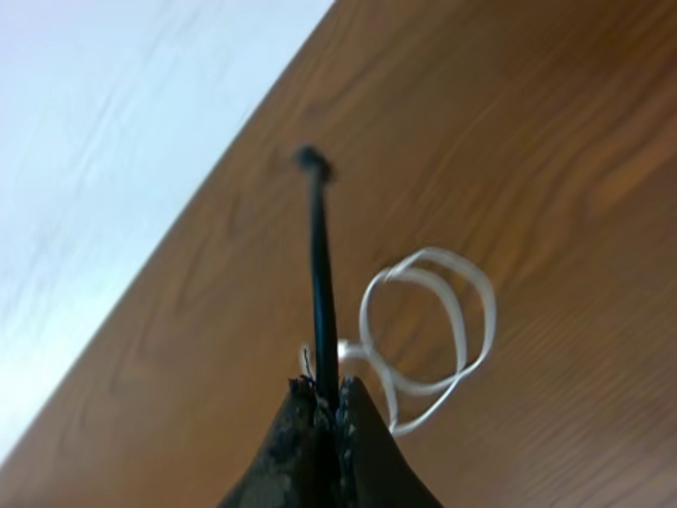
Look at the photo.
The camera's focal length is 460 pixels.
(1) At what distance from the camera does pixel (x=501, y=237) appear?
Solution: About 0.36 m
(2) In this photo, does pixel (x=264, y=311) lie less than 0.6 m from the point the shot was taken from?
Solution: Yes
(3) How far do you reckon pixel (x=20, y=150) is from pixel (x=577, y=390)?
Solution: About 0.53 m
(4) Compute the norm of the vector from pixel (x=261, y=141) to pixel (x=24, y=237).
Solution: About 0.30 m
